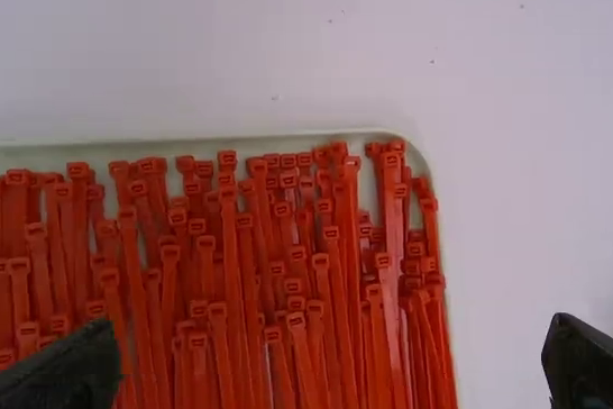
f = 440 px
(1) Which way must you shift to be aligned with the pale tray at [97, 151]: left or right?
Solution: Left
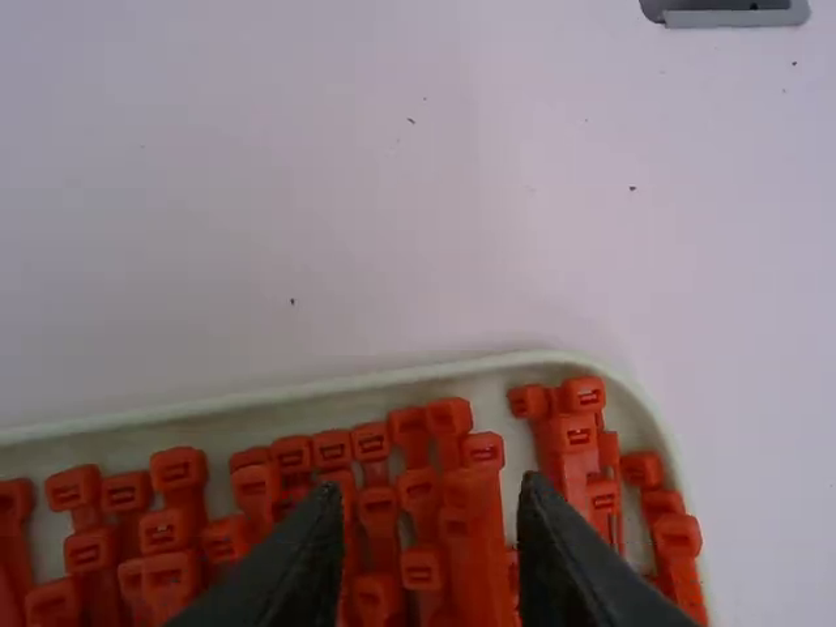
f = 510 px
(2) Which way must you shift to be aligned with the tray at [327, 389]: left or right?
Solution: Left
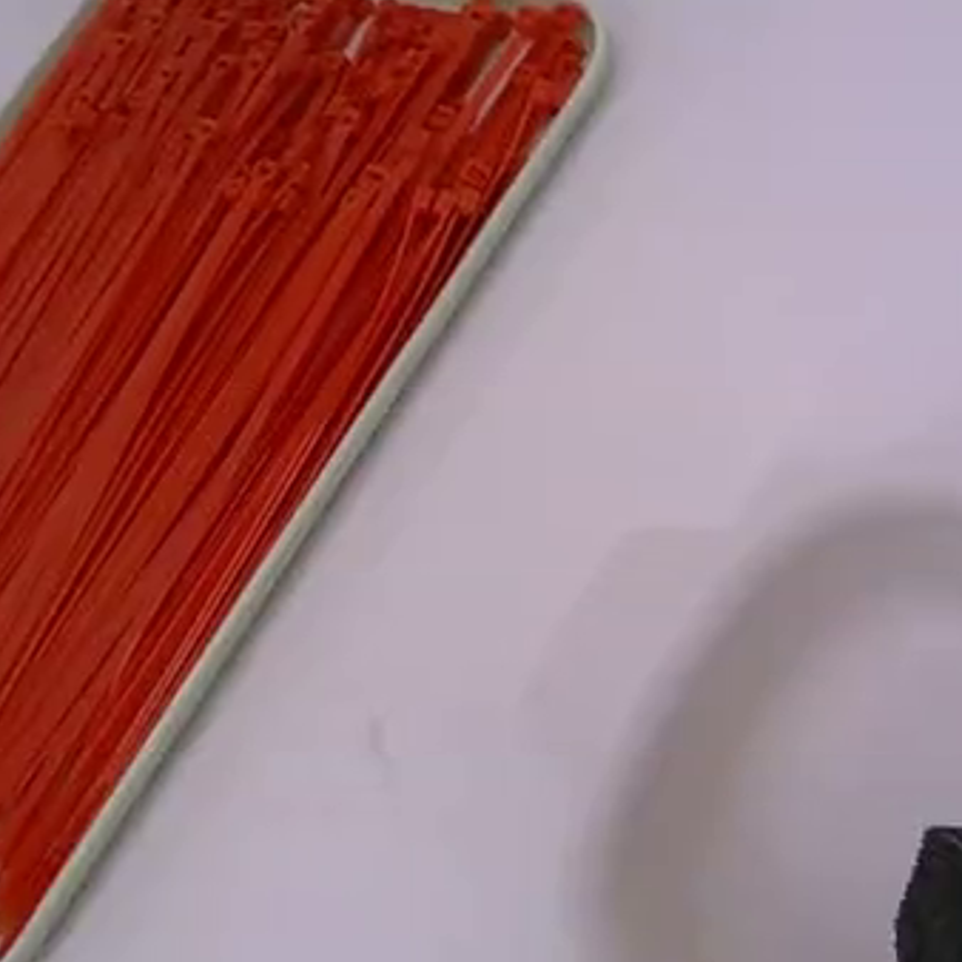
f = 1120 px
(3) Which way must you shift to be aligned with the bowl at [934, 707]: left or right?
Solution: Right
